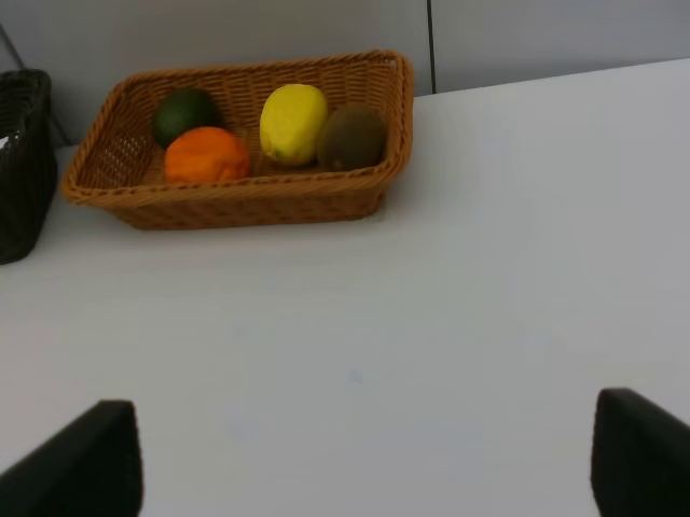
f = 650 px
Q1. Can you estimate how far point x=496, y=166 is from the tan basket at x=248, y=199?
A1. ~220 millimetres

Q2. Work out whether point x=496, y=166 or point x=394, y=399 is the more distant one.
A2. Point x=496, y=166 is further away.

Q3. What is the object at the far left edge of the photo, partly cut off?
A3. It looks like a dark woven basket or container.

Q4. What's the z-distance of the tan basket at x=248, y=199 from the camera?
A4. Approximately 499 millimetres.

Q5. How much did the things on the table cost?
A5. Can't tell from the photo.

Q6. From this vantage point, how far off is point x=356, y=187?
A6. Its depth is about 484 millimetres.

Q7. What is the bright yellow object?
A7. It looks like a lumpy yellow fruit, possibly a lemon.

